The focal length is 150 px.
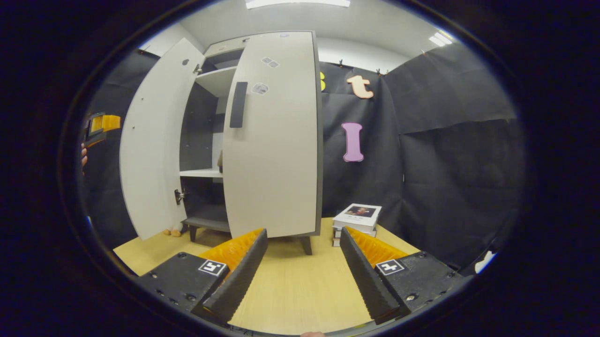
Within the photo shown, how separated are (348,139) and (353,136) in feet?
0.149

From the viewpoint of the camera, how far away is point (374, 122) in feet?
3.120

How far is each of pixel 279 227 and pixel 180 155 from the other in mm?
454

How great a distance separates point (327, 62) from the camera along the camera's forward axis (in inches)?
36.11

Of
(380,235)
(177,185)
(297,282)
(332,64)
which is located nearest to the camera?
(297,282)

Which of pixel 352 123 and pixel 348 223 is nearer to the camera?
pixel 348 223

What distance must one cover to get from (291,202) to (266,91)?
13.82 inches

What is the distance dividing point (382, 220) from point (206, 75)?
1.486 m

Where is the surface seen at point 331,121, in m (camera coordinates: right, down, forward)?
(0.204, -0.380, 0.926)

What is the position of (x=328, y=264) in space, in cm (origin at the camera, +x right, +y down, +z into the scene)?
(8.6, 32.8, 38.0)

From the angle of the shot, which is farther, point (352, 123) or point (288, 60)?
point (352, 123)

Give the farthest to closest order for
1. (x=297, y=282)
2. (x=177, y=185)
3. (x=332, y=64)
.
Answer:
(x=332, y=64) → (x=177, y=185) → (x=297, y=282)

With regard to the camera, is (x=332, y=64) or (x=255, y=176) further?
(x=332, y=64)

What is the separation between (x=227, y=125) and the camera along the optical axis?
0.324m

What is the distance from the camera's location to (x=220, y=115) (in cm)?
66.3

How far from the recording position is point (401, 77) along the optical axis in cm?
75.8

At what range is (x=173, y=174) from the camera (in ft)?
1.223

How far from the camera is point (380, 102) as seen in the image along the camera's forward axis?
3.068ft

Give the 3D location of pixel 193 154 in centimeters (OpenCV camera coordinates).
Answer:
(-45.2, -8.6, 51.4)

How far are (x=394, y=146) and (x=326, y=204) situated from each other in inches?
27.51

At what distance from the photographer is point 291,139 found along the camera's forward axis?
0.382m

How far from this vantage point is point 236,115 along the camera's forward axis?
1.036 feet

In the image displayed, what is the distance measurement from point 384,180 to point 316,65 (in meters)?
0.937
